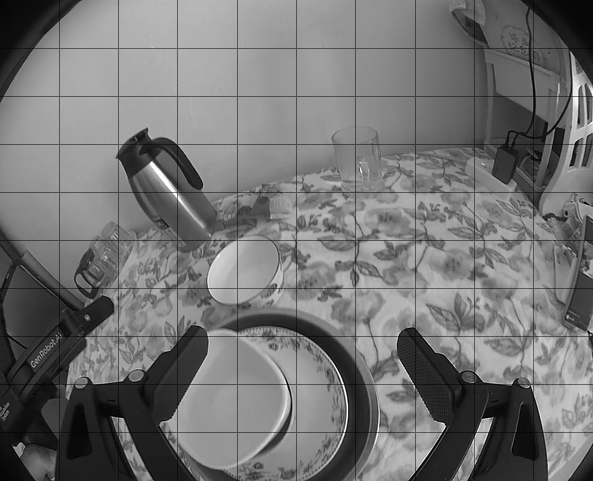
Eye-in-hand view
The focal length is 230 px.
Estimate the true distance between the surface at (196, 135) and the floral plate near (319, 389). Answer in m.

0.540 m

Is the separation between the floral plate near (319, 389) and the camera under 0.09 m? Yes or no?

no

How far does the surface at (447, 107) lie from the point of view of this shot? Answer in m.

0.366 m

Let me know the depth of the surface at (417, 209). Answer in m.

0.338 m

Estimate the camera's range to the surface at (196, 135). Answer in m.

0.426 m

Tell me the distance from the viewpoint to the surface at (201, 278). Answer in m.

0.384 m

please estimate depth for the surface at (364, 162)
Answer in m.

0.325 m

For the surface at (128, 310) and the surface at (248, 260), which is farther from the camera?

the surface at (128, 310)

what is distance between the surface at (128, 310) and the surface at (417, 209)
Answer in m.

0.638 m

